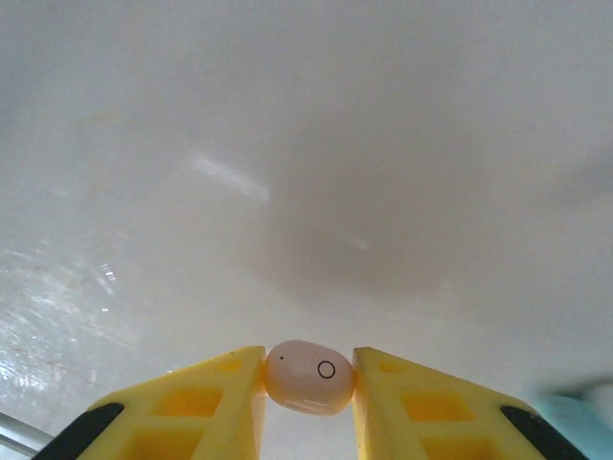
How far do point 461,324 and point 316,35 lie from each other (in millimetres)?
83

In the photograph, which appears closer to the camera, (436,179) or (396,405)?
(396,405)

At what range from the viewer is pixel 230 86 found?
0.285 feet

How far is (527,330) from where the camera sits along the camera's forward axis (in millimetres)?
101

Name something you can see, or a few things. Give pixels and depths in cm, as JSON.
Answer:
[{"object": "table", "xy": [288, 144], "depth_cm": 9.0}]

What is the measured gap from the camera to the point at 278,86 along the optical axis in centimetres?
8.5

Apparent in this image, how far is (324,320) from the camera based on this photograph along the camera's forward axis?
0.372 feet

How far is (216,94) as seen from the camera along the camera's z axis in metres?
0.088

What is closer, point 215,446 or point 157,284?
point 215,446

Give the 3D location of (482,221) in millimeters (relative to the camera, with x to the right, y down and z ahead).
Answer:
(43, -2, 90)

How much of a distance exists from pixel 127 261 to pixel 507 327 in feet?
0.372

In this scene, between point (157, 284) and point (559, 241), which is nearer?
point (559, 241)

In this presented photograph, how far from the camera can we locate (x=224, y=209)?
0.335 feet

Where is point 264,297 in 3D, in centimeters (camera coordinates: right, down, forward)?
(-1.2, 2.0, 11.4)

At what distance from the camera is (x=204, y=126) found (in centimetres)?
9.2

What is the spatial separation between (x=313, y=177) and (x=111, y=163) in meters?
0.056

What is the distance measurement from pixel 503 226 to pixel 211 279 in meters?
0.081

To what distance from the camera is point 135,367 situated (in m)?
0.142
